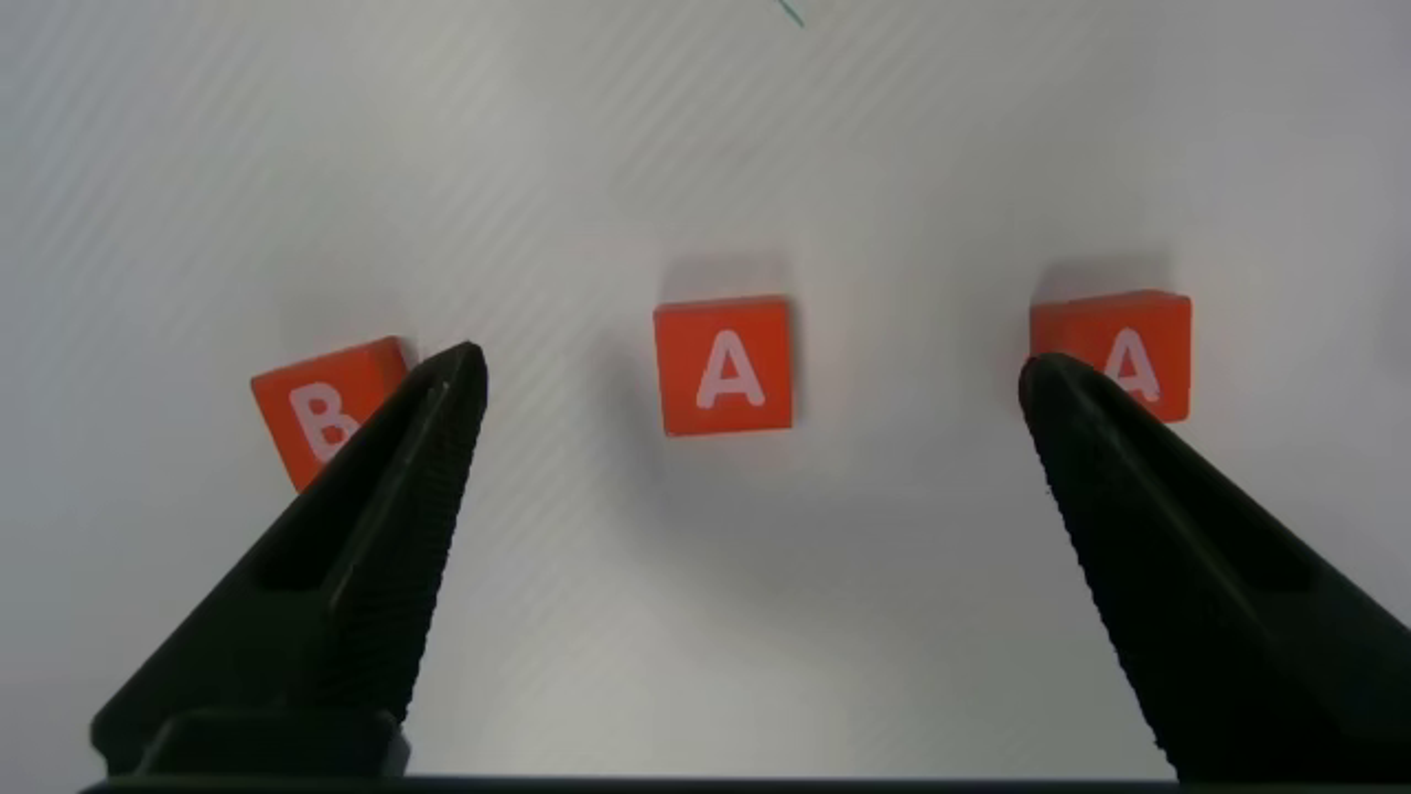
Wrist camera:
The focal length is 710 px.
Estimate the camera's range to the block. Use millimeters. No need to be exact.
Answer: ~160 millimetres.
To pick up the block, how wide is it across (millimeters)? No need to be exact.
Answer: ~30 millimetres.
